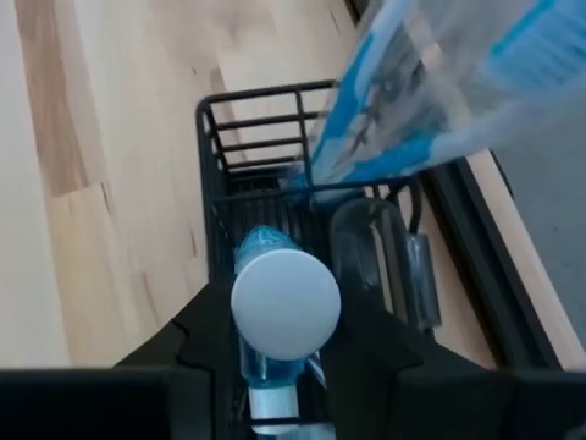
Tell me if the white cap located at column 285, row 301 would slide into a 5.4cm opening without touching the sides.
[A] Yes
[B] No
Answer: A
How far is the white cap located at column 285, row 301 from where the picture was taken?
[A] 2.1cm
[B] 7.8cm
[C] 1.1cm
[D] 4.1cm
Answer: B
